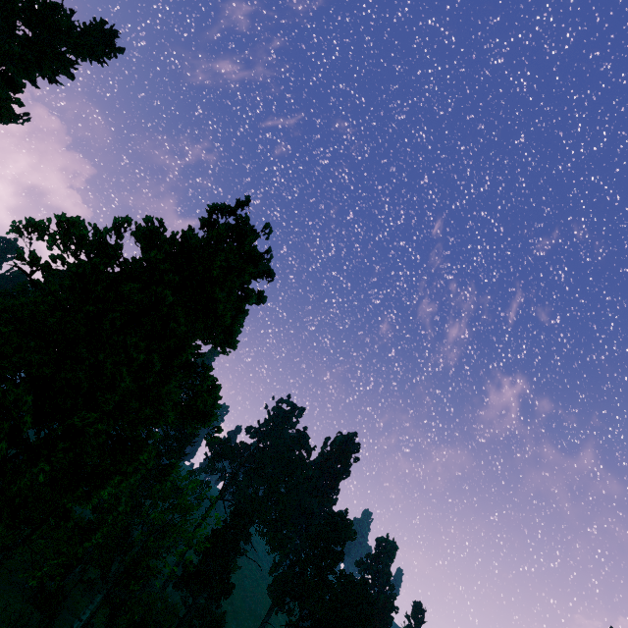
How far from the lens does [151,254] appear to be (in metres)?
12.2

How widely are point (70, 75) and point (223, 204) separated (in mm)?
63710

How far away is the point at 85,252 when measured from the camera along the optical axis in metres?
11.4

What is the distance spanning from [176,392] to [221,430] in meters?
8.09

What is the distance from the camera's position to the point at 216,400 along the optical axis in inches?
821

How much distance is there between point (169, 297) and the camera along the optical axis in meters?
12.5

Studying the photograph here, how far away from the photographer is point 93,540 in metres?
14.0

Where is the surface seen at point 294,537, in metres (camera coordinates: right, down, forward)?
(-4.34, 50.61, 71.19)

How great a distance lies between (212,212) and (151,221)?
364 cm

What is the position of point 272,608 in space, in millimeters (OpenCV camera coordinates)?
(-8832, 62448, 66500)

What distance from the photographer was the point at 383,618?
246ft

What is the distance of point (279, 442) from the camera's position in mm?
76250

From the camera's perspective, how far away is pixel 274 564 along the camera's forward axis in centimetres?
6688

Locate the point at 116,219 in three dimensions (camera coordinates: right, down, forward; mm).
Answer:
(-8004, -3833, 12711)

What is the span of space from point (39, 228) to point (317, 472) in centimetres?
8175

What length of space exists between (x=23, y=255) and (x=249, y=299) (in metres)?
9.58

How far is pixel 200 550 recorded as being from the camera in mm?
42688
